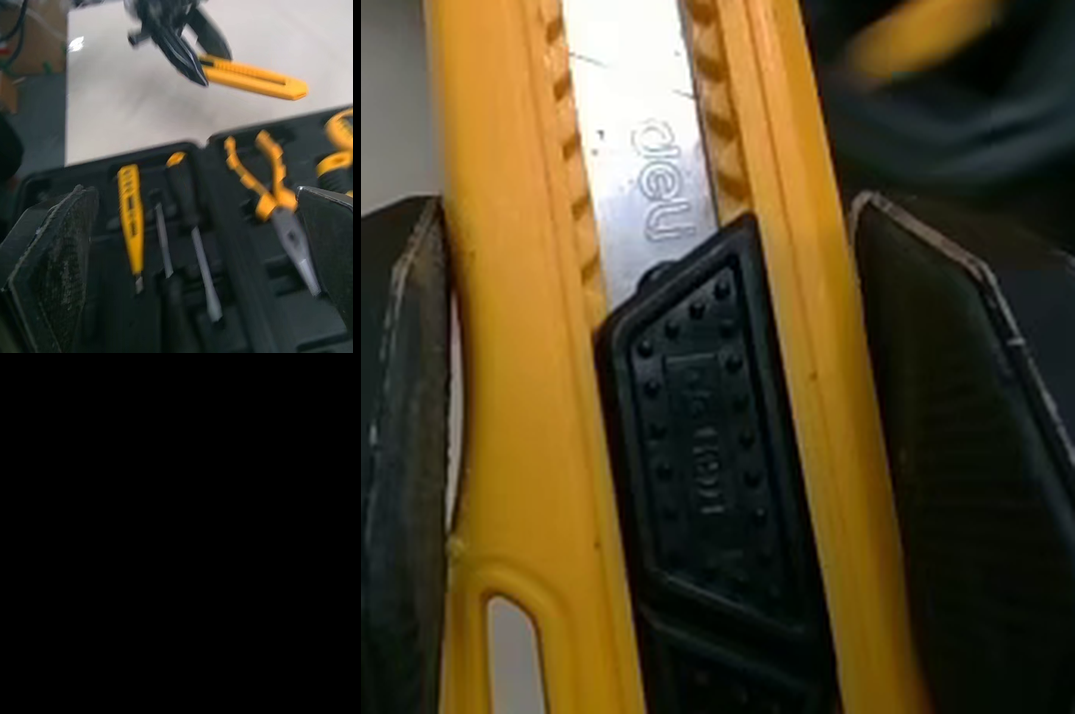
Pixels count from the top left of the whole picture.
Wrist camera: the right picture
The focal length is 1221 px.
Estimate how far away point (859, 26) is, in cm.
15.7
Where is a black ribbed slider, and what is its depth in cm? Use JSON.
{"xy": [694, 417], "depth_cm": 9.1}
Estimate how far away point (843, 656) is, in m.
0.083
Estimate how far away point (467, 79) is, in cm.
10.5
